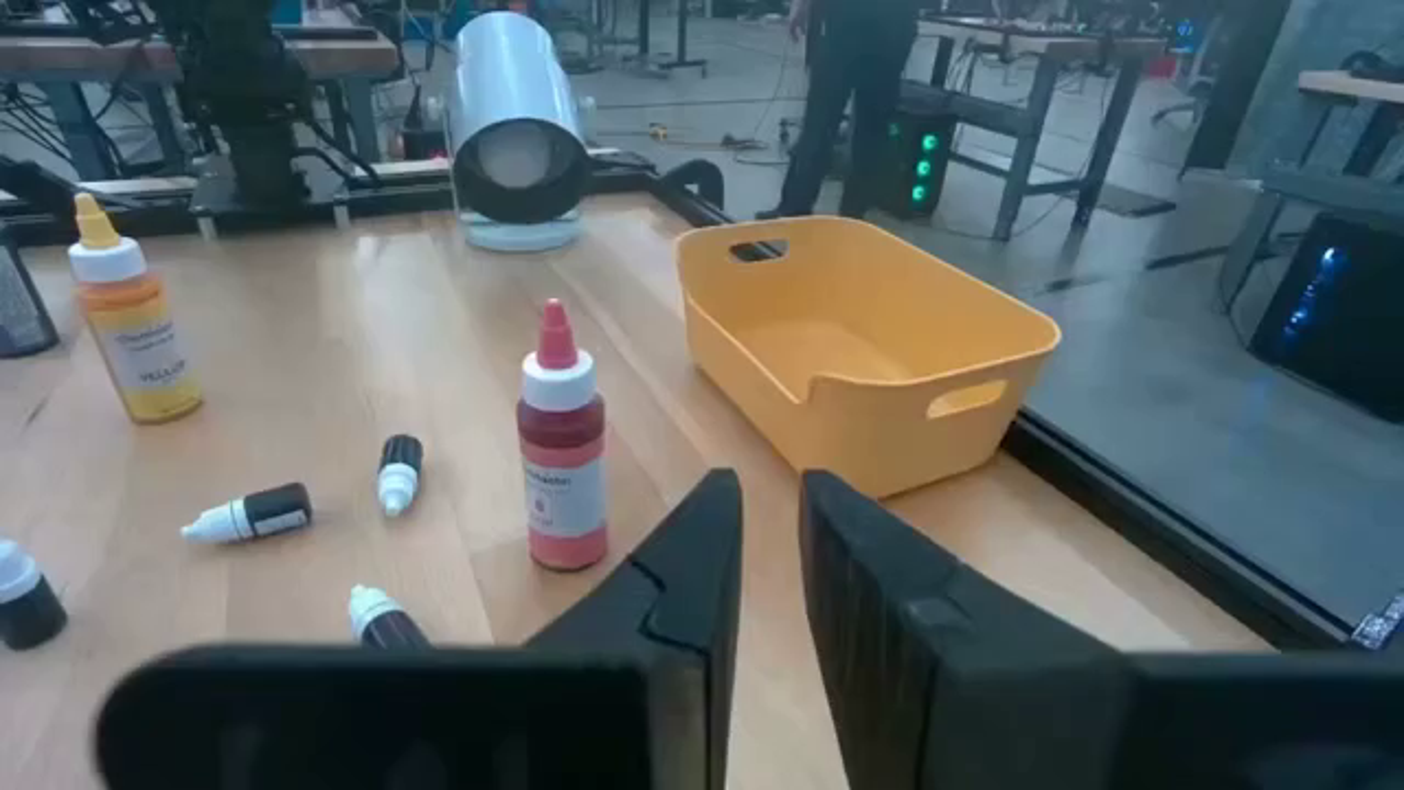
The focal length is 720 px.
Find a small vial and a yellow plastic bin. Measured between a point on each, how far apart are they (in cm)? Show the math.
Small vial: at (270, 512), depth ≈ 31.1 cm
Yellow plastic bin: at (869, 352), depth ≈ 48.0 cm
Difference in the image plane ≈ 31.2 cm
Depth difference = 48.0 - 31.1 = 16.9 cm
Straight-line distance = √(difference in the image plane² + depth difference²) = √(31.2² + 16.9²) = 35.5 cm
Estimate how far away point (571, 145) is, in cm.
55.5
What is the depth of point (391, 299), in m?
0.527
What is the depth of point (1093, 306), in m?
2.740
